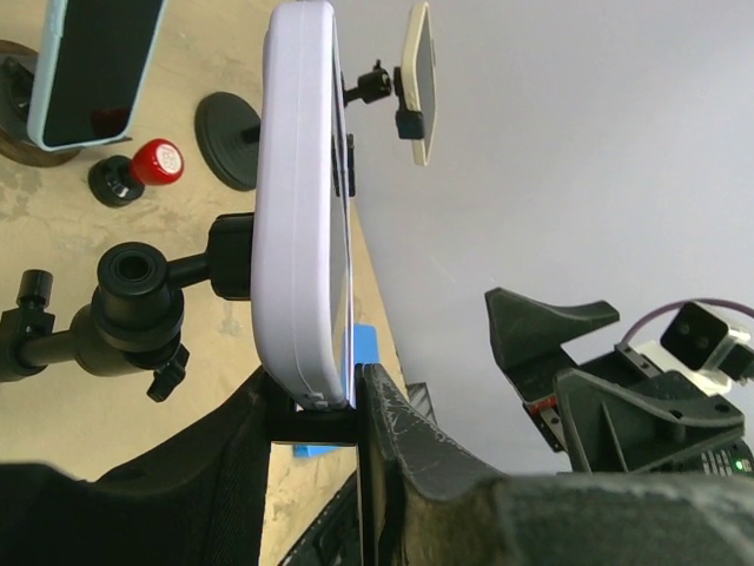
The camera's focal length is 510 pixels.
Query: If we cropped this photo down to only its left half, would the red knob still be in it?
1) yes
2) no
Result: 1
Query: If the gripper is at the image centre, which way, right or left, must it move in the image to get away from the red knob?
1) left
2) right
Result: 2
